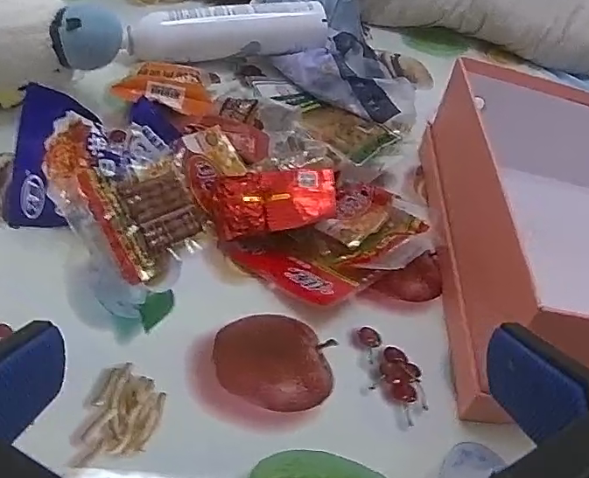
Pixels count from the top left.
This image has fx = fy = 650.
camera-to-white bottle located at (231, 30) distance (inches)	27.0
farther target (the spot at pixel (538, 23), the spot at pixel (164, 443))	spot at pixel (538, 23)
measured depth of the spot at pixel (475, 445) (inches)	17.2
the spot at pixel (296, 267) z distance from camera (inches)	20.6
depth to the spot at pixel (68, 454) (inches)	14.1
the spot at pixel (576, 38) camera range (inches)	35.7
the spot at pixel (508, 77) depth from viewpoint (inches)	25.1
